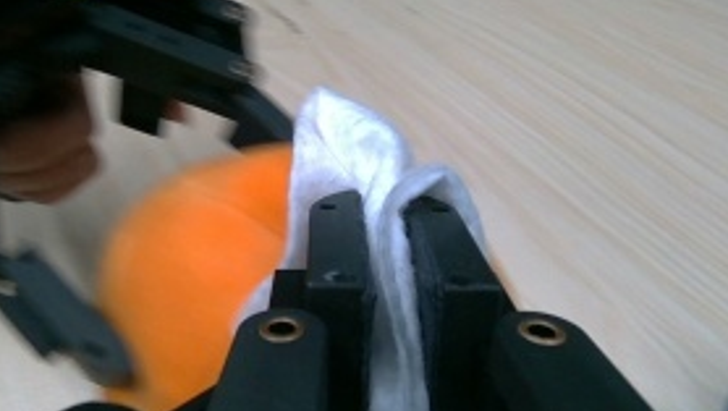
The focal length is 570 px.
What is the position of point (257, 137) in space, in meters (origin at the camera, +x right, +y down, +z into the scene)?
(-0.032, -0.021, 0.170)

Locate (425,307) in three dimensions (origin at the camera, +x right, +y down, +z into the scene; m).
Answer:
(0.008, 0.014, 0.081)

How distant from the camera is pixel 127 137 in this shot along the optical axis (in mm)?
320

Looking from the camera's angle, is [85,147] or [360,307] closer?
[360,307]

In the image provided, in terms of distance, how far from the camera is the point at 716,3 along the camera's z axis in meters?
0.418

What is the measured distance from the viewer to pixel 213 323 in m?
0.100

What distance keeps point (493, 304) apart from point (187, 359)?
2.26 inches

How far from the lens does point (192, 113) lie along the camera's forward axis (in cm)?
33.4

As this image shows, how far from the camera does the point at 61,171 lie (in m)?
0.190

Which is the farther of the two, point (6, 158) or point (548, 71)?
point (548, 71)

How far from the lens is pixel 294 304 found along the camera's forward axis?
3.24 inches

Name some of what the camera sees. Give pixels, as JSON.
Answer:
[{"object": "white wipe", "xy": [357, 163]}]

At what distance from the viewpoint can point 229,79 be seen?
164 mm

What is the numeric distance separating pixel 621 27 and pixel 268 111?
32.0cm

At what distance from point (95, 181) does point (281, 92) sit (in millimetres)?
120

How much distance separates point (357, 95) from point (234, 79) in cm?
18.7

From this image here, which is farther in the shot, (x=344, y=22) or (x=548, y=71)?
(x=344, y=22)

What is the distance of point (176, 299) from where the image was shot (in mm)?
104
